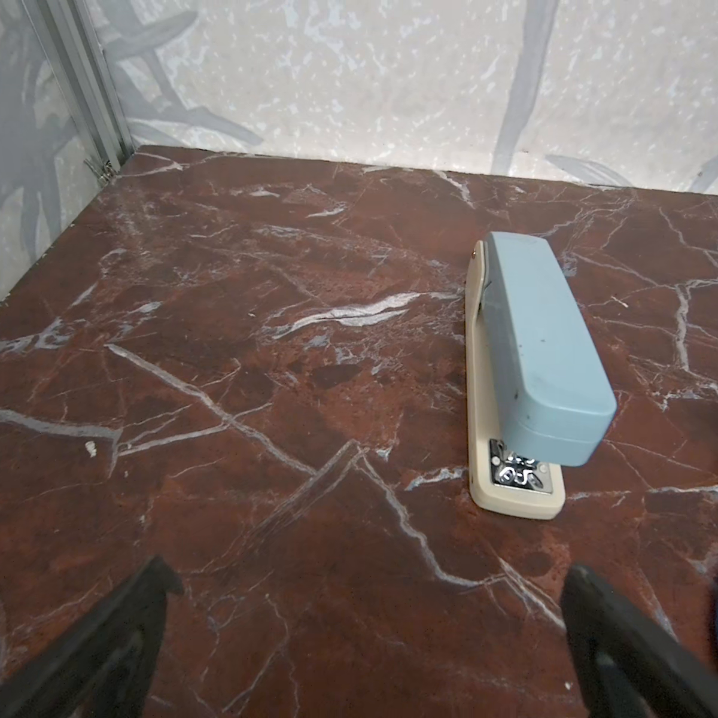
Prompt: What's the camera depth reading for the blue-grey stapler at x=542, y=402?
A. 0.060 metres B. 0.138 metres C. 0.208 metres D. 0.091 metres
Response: B.

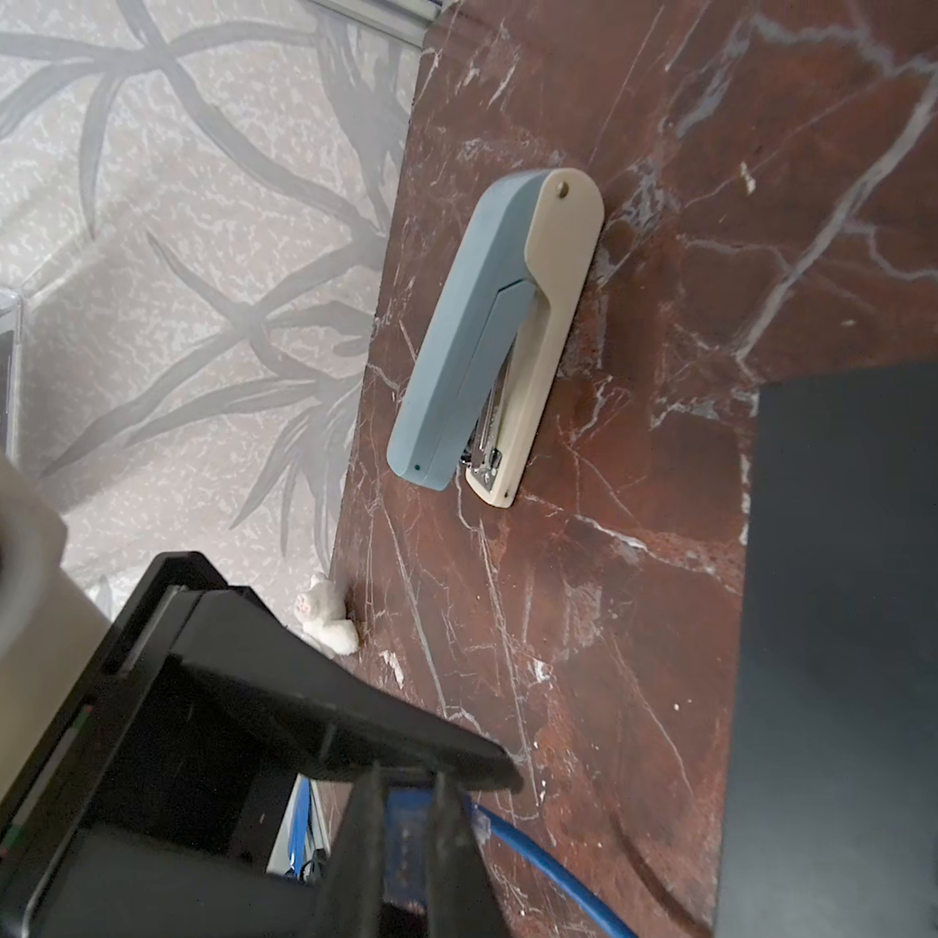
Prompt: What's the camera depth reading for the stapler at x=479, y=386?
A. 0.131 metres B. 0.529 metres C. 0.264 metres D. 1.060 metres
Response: C.

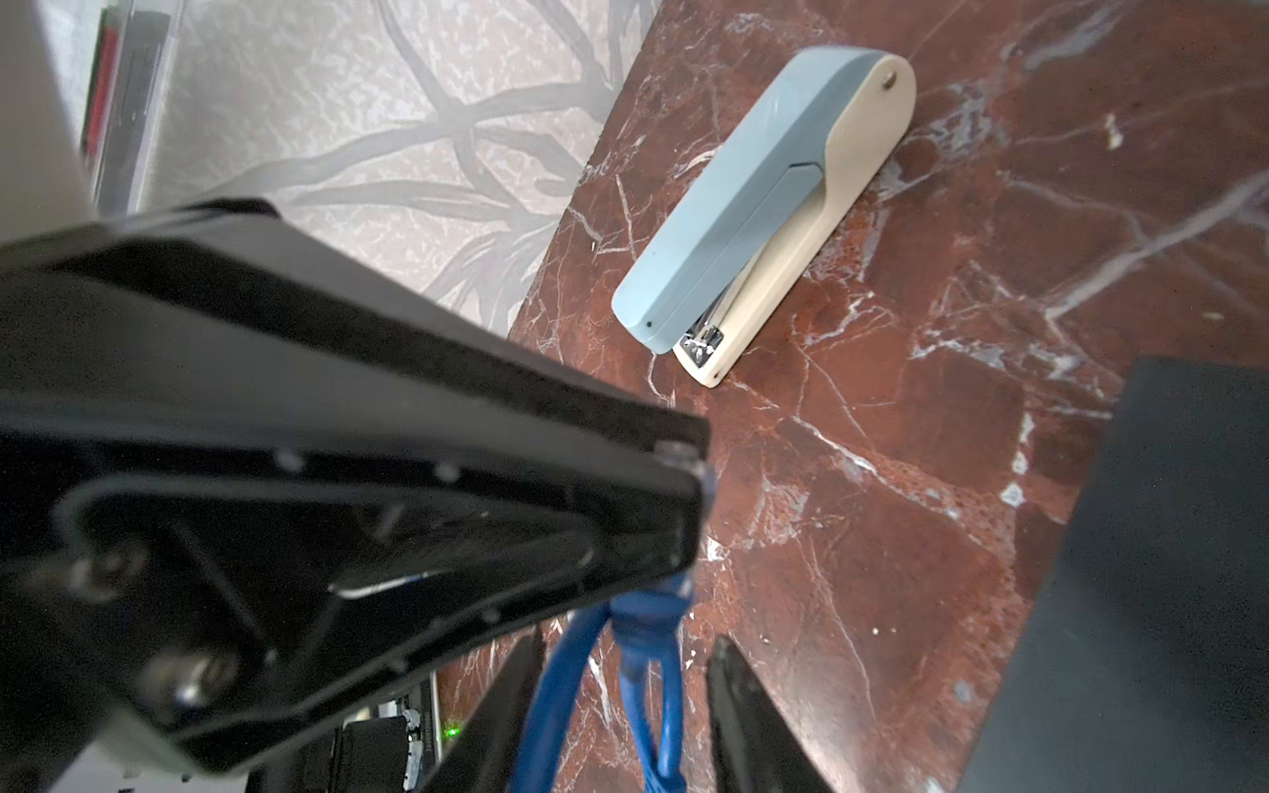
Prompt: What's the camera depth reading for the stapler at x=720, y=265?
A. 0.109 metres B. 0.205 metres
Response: B.

